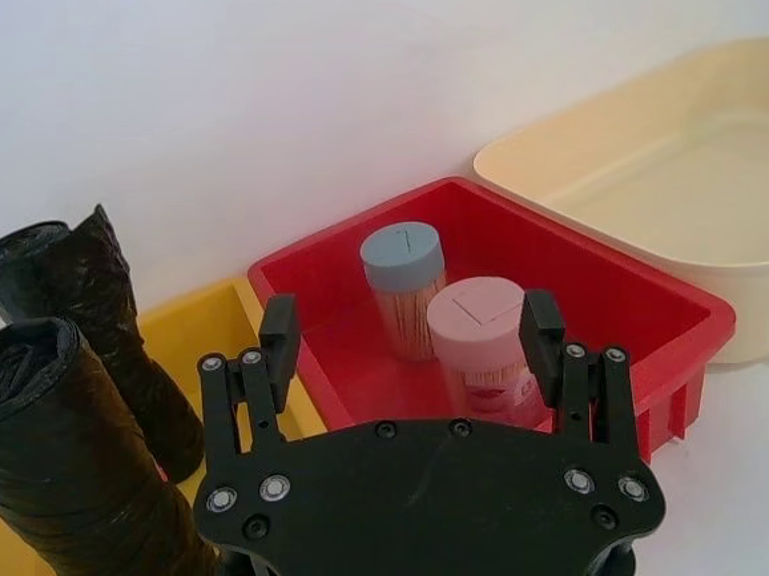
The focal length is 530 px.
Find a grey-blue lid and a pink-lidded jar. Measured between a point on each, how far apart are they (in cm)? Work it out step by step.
Grey-blue lid: pixel (401, 256), depth ≈ 31.2 cm
Pink-lidded jar: pixel (474, 315), depth ≈ 25.1 cm
Offset across the image ≈ 4.5 cm
Depth offset = 31.2 − 25.1 = 6.1 cm
Total distance = √(offset across the image² + depth offset²) = √(4.5² + 6.1²) = 7.6 cm
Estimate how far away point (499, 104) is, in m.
0.432
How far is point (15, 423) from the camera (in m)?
0.141
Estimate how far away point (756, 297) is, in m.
0.253
